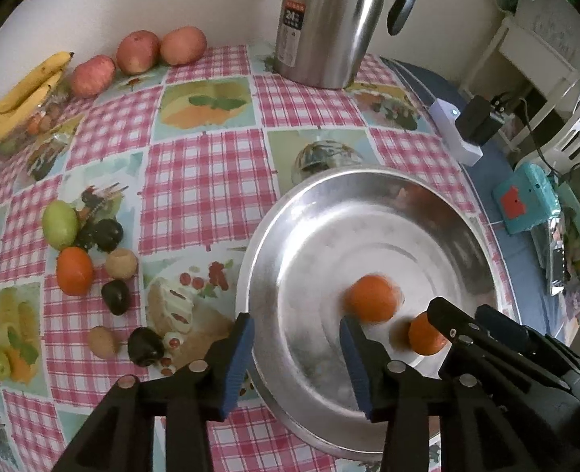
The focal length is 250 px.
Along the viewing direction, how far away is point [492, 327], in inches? 4.8 in
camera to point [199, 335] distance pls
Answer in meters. 0.157 m
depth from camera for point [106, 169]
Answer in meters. 0.200 m
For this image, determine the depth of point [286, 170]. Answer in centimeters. 22.2 cm
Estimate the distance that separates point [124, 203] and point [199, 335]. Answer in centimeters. 13.6 cm
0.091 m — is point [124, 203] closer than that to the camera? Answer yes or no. no
